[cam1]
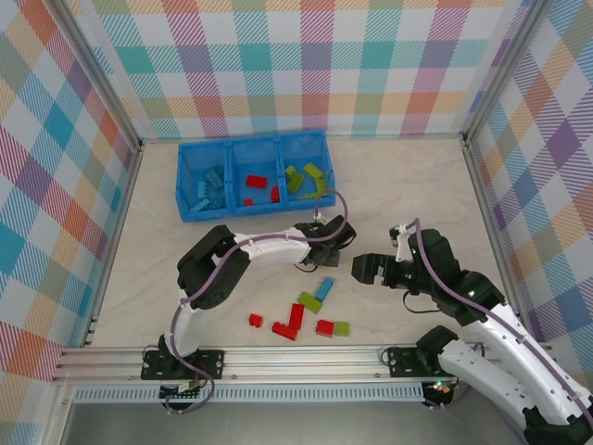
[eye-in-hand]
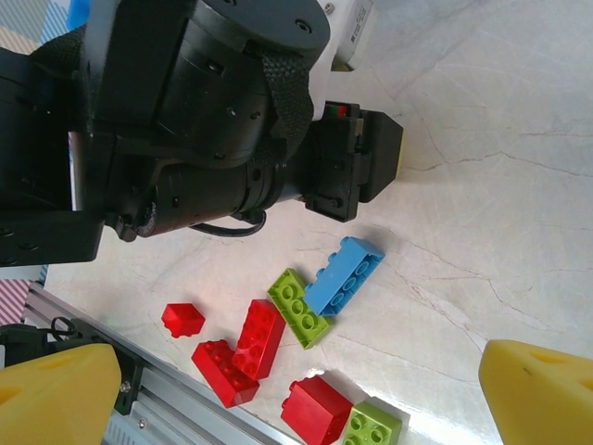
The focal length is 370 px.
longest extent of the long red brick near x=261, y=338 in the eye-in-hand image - 6.6 cm
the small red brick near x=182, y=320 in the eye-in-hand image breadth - 4.4 cm
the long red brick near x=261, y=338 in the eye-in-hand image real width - 3.5 cm
